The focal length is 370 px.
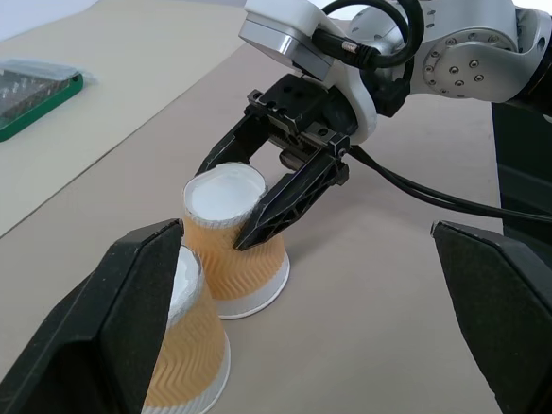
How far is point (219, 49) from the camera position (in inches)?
23.43

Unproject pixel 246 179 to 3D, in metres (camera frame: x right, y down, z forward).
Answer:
(-0.017, -0.016, 0.217)

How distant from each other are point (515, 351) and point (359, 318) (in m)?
0.182

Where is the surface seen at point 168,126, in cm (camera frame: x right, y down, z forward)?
(-12.0, -9.1, 42.0)

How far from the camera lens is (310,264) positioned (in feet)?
0.905

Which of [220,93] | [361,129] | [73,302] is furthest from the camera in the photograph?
[220,93]

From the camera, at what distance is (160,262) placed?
0.085 metres

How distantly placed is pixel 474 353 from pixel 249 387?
0.517 ft

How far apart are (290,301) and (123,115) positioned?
315mm

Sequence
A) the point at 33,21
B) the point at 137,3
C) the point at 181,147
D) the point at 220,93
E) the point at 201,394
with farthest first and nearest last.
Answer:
the point at 137,3 → the point at 33,21 → the point at 220,93 → the point at 181,147 → the point at 201,394

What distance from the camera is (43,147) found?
1.270 ft

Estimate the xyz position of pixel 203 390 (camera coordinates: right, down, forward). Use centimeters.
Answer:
(-3.9, 9.8, 19.8)

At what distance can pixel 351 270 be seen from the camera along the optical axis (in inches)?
10.73

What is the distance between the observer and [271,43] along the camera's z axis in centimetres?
19.0

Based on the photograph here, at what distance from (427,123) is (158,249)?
414 millimetres

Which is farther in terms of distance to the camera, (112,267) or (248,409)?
(248,409)

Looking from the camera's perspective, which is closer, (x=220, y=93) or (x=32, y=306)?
(x=32, y=306)

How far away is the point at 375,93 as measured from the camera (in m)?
0.236

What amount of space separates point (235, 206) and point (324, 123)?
76 mm

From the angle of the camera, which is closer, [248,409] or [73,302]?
[73,302]

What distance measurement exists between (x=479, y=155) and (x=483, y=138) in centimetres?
3.8

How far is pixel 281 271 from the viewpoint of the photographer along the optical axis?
0.253 meters

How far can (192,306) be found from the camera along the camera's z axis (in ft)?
0.533
